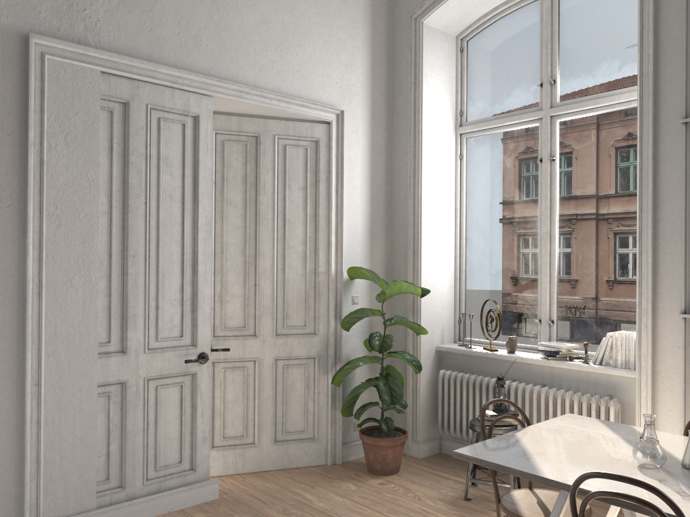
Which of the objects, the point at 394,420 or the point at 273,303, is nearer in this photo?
the point at 273,303

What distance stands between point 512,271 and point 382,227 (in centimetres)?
118

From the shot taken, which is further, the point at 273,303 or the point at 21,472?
the point at 273,303

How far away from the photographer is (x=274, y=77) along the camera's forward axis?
4526 millimetres

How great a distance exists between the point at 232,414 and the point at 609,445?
2820 millimetres

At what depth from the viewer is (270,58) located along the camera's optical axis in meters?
4.50

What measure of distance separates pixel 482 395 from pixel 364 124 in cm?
247

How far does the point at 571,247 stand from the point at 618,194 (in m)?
0.52

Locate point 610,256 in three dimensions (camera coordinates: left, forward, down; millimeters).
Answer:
(-1967, 4422, -51)

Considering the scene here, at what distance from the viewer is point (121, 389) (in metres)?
3.78

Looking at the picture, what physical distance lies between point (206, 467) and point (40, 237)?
1911 millimetres

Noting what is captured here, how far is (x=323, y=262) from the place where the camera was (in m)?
4.89

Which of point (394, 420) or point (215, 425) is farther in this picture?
point (394, 420)

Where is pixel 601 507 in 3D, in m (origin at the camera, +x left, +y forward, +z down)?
(-1.75, 4.08, 1.66)

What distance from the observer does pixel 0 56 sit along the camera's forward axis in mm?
3289

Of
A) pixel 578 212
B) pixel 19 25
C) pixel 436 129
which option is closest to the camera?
pixel 19 25

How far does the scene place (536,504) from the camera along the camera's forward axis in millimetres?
2982

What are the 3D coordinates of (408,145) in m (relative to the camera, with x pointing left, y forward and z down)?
(-0.55, 5.17, -1.02)

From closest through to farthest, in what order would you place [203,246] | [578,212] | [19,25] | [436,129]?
[19,25]
[203,246]
[578,212]
[436,129]

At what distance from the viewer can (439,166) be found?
5276 millimetres

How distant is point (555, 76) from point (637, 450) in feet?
10.5

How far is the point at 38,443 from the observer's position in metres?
3.42

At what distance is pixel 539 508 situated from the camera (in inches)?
115
